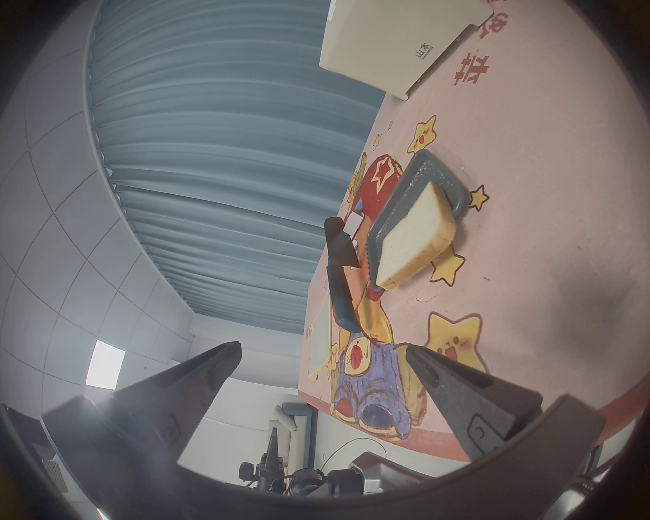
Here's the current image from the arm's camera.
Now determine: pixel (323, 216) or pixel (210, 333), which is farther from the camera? Pixel (210, 333), by depth.
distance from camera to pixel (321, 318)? Somewhere near 51.2cm.
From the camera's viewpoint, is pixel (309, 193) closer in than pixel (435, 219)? No.
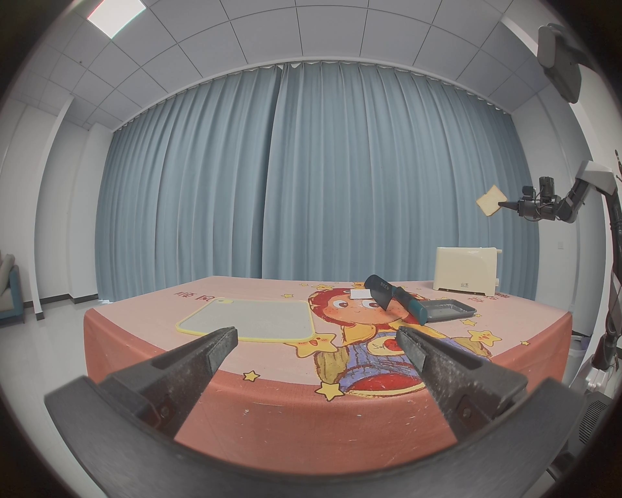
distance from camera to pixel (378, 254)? Somewhere near 117.6cm.
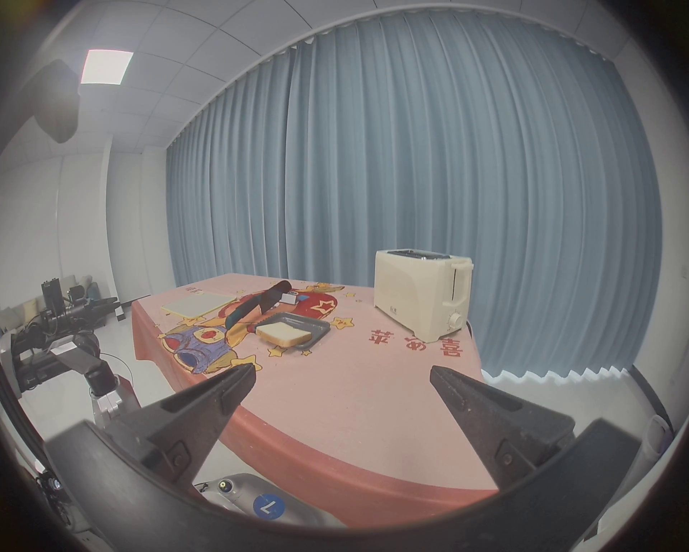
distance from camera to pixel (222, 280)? Somewhere near 87.0cm.
